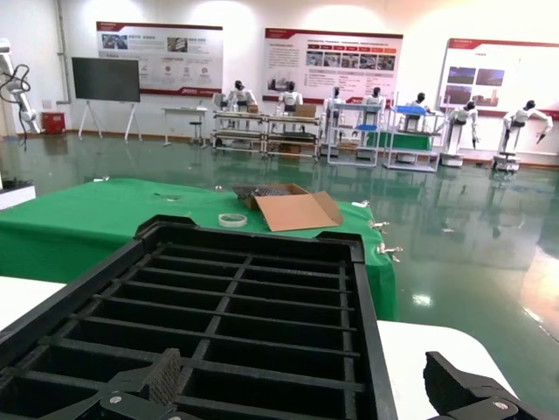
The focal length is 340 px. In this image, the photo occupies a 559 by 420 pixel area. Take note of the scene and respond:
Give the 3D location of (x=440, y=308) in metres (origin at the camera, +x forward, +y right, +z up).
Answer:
(2.316, 1.085, -0.654)

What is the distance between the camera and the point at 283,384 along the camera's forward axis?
0.28m

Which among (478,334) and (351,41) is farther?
(351,41)

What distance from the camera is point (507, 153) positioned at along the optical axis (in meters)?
5.86

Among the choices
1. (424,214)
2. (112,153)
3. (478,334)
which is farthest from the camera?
(112,153)

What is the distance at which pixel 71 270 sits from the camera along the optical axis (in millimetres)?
981

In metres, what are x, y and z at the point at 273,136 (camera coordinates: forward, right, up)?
(6.352, -0.140, 1.393)

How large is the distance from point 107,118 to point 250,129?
9.531 feet

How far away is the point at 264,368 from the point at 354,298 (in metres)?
0.14

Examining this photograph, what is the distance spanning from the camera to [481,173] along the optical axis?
6.11 metres

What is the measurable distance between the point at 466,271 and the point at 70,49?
25.519ft

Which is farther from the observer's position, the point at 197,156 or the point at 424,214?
the point at 197,156

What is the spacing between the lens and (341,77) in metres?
6.47

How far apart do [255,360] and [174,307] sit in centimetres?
11.4

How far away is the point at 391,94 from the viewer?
6416 mm

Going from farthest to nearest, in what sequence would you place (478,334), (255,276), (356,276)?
(478,334) > (255,276) > (356,276)

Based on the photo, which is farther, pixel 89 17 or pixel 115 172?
pixel 89 17

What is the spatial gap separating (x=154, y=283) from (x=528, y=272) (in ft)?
11.17

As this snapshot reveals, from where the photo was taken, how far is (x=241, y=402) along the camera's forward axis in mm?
295

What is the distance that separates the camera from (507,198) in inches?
191.14

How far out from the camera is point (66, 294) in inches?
13.92

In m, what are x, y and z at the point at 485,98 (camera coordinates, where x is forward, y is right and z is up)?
(6.030, 3.627, 2.023)

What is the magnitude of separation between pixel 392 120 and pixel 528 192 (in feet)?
8.15
